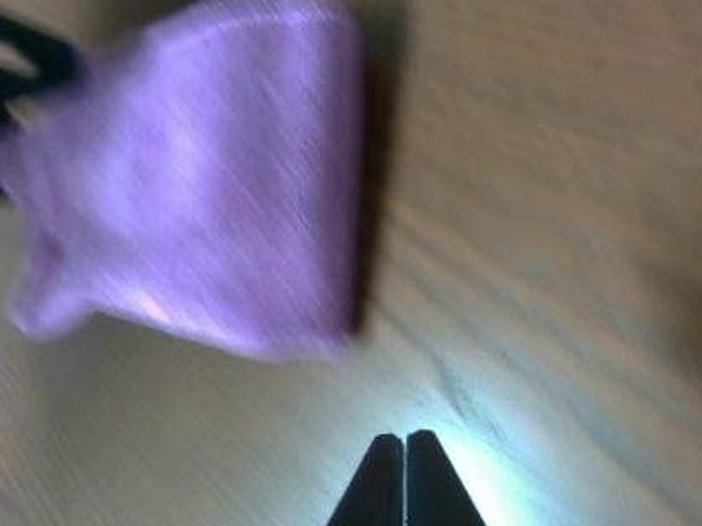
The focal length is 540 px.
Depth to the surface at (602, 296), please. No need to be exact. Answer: 14 cm
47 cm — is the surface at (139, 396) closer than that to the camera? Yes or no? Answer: yes
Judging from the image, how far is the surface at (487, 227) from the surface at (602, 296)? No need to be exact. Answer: 4 cm
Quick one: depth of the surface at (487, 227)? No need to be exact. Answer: 16 cm
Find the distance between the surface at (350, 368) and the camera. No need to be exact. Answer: 19 cm
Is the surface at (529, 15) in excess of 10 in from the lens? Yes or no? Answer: no
